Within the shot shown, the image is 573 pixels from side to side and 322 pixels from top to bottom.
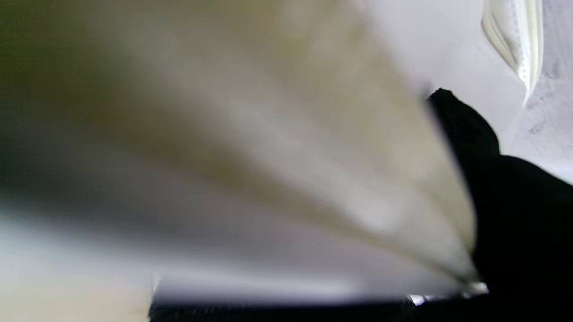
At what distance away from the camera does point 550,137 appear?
6.85 inches

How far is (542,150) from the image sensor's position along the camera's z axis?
192 millimetres

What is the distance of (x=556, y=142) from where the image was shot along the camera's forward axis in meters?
0.18

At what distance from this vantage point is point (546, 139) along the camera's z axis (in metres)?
0.18

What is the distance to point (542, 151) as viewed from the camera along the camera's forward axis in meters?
0.20
